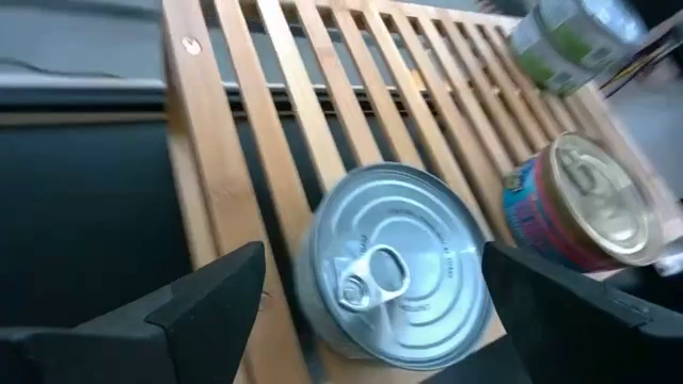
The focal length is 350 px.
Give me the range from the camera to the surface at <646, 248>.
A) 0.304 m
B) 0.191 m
B) 0.191 m
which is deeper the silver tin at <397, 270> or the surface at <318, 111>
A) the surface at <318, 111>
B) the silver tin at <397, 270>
A) the surface at <318, 111>
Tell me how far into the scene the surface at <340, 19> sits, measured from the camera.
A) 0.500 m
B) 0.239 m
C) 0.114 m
B) 0.239 m
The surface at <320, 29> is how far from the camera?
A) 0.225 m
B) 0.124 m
A) 0.225 m
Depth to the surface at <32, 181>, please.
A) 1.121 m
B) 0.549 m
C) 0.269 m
C) 0.269 m
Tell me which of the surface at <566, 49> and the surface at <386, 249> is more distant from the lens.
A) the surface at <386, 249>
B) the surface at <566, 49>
B) the surface at <566, 49>
